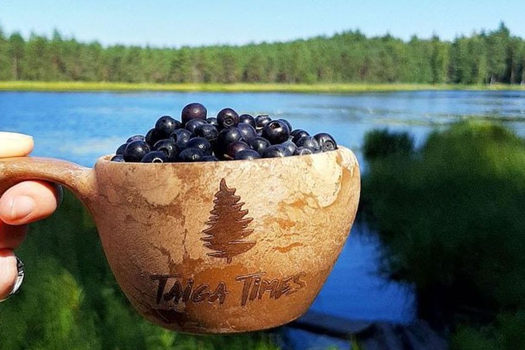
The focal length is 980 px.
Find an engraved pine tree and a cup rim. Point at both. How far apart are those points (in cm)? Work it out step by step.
Engraved pine tree: at (227, 225), depth ≈ 30.0 cm
Cup rim: at (208, 164), depth ≈ 29.8 cm
Gap in the image plane ≈ 2.0 cm
Depth gap = 30.0 - 29.8 = 0.2 cm
Distance = sqrt(gap in the image plane^2 + depth gap^2) = sqrt(2.0^2 + 0.2^2) = 2.0 cm
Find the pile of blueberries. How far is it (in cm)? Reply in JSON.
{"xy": [219, 138], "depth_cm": 31.4}
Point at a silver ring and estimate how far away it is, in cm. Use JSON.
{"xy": [17, 280], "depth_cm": 35.1}
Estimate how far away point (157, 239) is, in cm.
30.8
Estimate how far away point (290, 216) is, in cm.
30.3
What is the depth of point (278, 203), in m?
0.30
